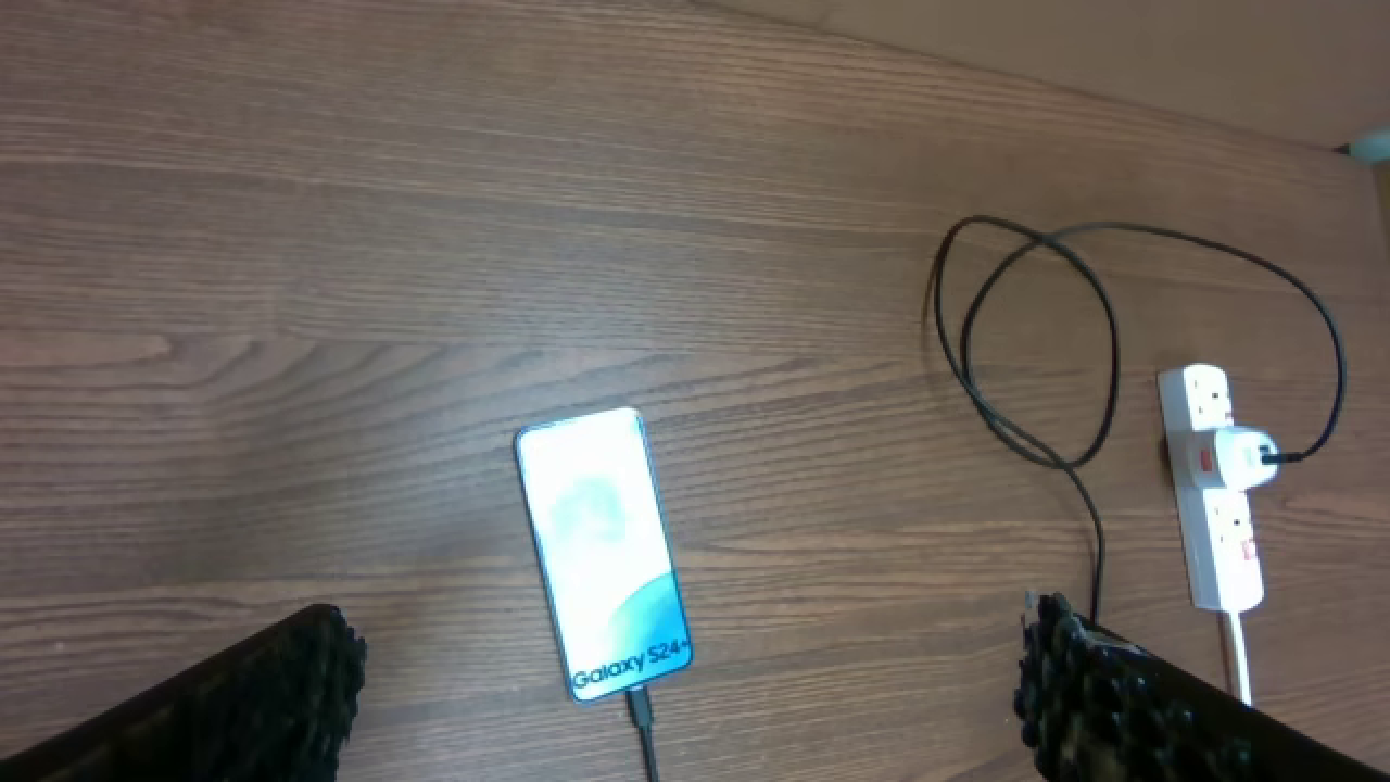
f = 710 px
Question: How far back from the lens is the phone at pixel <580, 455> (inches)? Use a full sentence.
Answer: Relative to the camera, the phone at pixel <580, 455> sits at a depth of 16.2 inches.

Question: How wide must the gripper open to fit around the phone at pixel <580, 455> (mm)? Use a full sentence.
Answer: A grasp on the phone at pixel <580, 455> requires a jaw opening of about 76 millimeters.

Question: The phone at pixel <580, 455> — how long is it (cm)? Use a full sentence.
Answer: The overall length of the phone at pixel <580, 455> works out to 15.9 centimeters.

